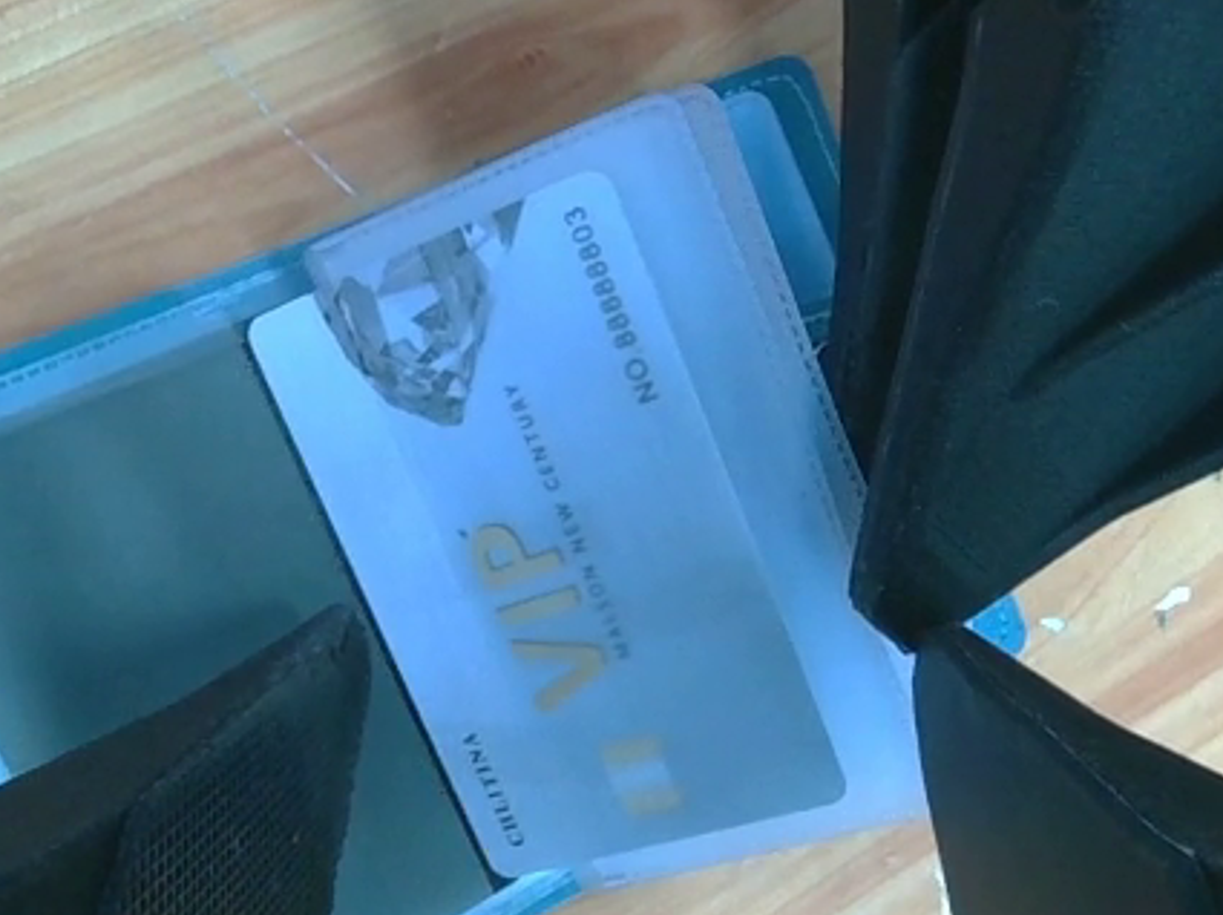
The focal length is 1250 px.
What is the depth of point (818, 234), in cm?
18.5
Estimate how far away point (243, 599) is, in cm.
16.5
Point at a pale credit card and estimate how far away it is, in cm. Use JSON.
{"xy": [513, 458], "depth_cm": 15.2}
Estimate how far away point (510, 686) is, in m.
0.162
